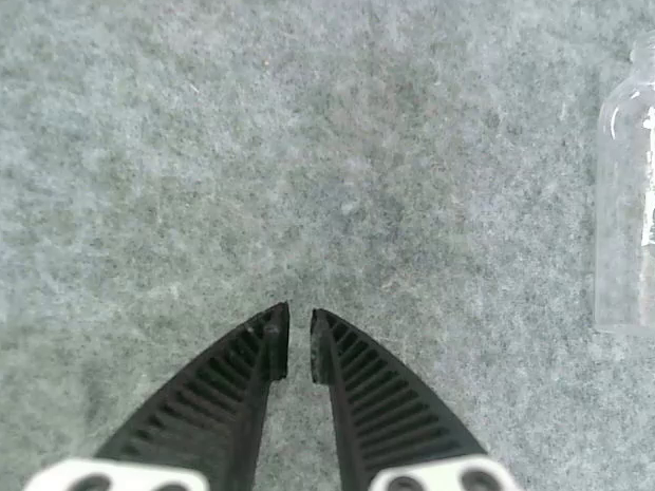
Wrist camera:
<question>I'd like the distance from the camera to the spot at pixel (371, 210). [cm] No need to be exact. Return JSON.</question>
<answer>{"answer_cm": 15}</answer>
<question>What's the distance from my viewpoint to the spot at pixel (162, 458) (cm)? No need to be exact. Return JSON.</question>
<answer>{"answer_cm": 8}</answer>
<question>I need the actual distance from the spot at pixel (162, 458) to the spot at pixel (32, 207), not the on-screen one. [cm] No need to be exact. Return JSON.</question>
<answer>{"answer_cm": 8}</answer>
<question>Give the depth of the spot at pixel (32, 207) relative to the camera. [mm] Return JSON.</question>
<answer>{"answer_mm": 126}</answer>
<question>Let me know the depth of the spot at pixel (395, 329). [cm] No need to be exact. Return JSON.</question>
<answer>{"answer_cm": 15}</answer>
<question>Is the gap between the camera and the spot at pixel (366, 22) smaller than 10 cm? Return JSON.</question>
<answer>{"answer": false}</answer>
